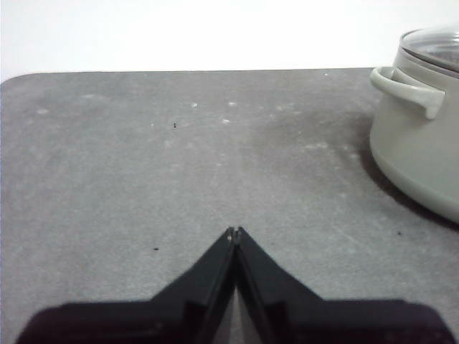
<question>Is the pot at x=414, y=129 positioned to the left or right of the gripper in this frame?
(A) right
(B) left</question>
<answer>A</answer>
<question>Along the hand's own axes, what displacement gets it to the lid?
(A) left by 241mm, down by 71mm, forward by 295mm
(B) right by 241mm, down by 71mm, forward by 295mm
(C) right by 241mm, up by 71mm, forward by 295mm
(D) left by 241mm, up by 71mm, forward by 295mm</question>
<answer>C</answer>
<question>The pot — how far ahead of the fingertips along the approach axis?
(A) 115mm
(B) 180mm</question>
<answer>B</answer>
